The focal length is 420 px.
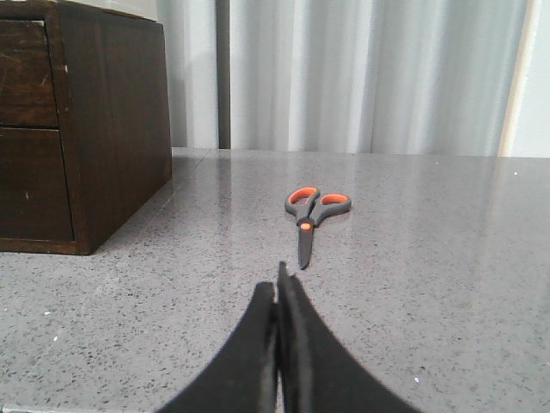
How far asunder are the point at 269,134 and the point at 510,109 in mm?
437

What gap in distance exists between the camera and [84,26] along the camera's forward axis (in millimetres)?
352

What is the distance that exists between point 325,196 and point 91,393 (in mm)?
352

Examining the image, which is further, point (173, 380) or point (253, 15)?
point (253, 15)

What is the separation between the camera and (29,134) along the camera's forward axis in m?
0.343

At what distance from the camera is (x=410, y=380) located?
0.248 metres

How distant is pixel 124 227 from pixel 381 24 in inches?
21.89

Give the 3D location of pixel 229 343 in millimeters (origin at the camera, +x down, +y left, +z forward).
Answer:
(28, 8, 81)

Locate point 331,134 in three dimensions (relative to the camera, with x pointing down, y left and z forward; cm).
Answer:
(-11.8, -11.3, 80.7)

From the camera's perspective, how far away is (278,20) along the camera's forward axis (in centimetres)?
73.6

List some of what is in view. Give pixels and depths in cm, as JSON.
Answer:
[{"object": "scissors", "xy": [310, 218], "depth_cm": 46.3}]

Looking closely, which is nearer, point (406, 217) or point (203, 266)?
point (203, 266)

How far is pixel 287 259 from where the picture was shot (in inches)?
15.18

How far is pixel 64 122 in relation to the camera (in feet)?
1.122

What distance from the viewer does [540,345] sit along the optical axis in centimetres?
28.0

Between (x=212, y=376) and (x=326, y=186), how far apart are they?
0.545 m

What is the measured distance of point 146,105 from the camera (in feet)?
1.637

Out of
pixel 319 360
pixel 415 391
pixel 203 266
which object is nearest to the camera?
pixel 319 360
